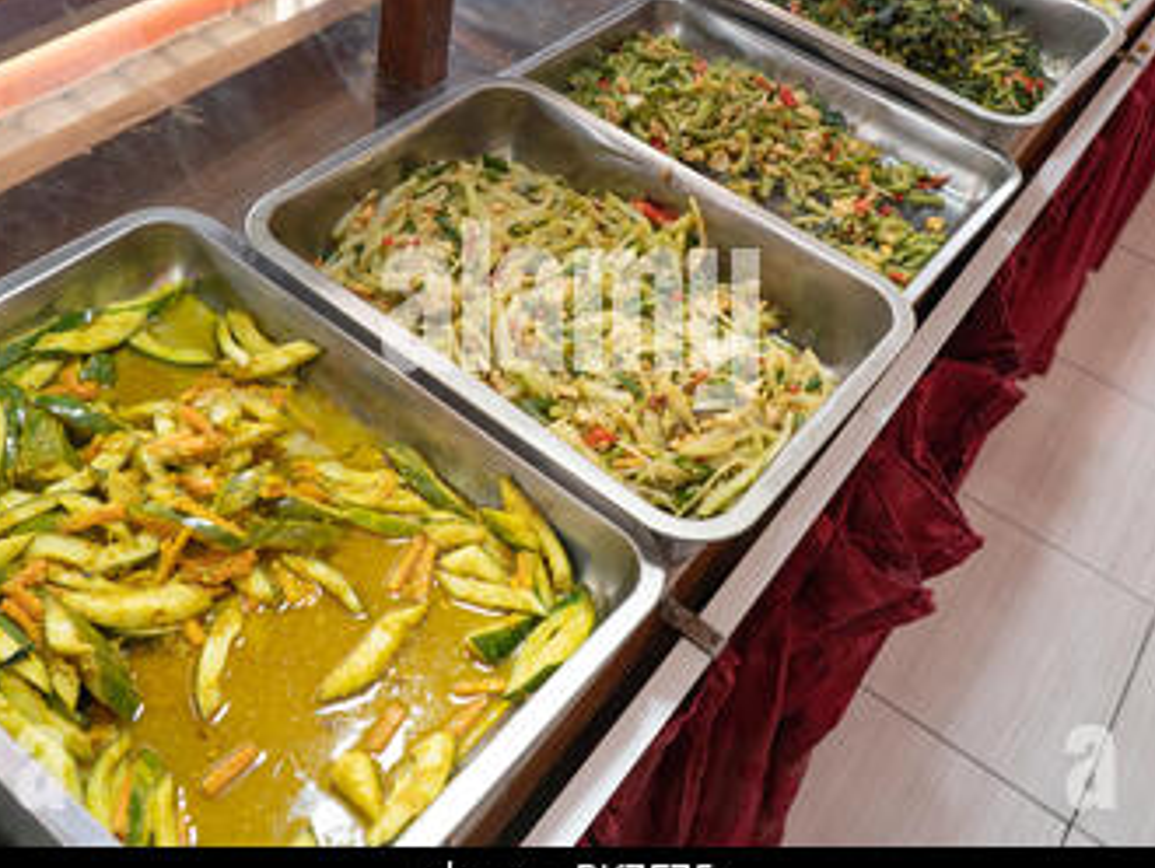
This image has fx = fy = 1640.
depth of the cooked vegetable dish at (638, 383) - 1.25 meters
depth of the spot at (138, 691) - 1.01 meters
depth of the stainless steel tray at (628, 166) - 1.40 meters
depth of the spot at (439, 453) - 1.15 meters
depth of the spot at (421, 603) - 1.08 meters
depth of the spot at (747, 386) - 1.25 meters
